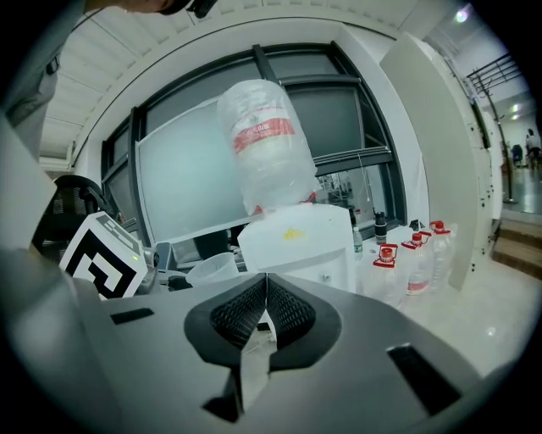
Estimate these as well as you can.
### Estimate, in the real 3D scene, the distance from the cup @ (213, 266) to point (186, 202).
About 113.1 cm

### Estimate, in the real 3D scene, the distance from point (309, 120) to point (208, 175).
About 103.3 cm

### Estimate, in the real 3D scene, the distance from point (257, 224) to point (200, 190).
About 90.8 cm

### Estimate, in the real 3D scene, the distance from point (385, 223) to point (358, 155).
About 56.6 cm

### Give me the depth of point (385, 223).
About 74.9 cm

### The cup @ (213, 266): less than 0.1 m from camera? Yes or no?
No

